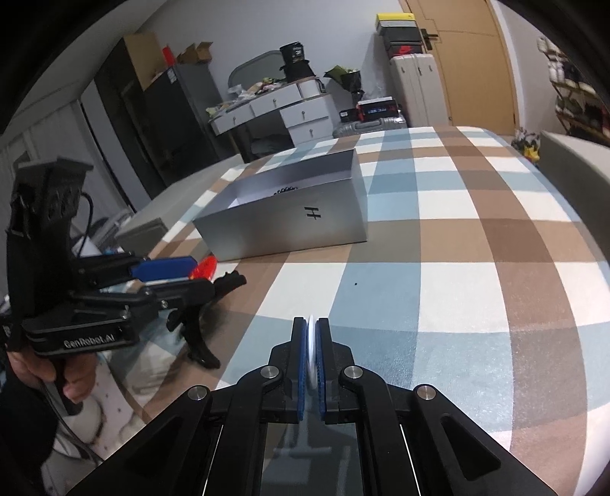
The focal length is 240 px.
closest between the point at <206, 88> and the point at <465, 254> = point at <465, 254>
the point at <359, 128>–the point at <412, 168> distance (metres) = 1.16
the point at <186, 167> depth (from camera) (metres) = 1.92
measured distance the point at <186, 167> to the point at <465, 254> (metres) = 2.41
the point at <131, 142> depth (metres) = 1.82
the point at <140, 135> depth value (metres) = 1.75
